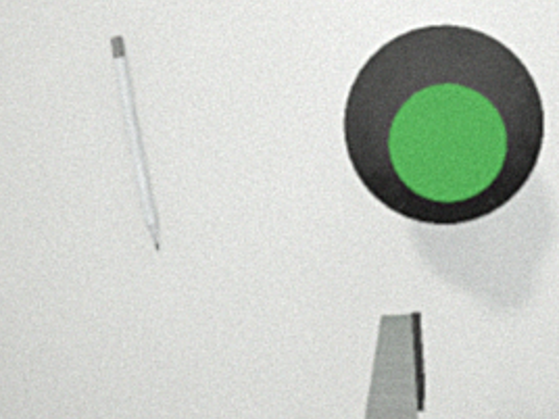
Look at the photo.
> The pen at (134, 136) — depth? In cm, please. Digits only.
37.4
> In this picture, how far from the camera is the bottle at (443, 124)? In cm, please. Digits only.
16.9
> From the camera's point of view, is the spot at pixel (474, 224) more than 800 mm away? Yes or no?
no
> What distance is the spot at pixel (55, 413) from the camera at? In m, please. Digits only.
0.434
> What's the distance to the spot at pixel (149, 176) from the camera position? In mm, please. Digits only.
384
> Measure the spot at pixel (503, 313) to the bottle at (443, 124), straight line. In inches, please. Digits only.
8.6
